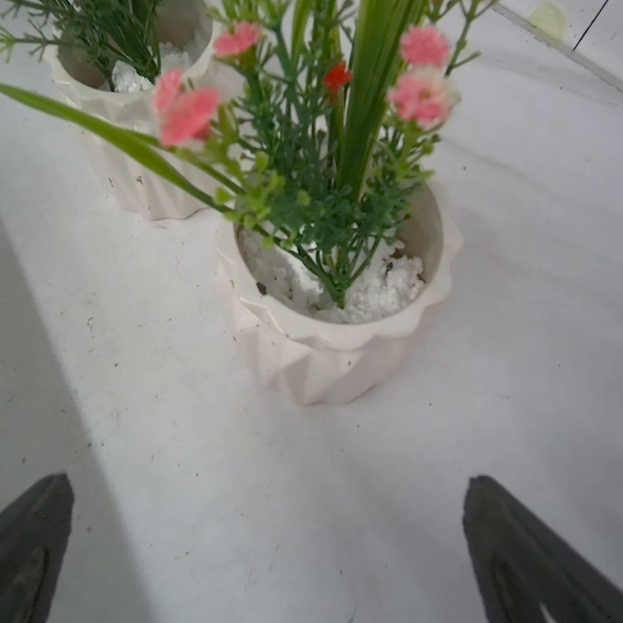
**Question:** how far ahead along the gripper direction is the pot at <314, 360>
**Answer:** About 44 millimeters.

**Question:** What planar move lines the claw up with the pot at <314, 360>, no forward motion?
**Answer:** Right 15 millimeters; up 3 millimeters.

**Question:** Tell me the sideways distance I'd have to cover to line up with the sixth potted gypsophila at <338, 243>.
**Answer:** Right 22 millimeters.

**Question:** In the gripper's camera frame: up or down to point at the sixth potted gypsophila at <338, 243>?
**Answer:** Up.

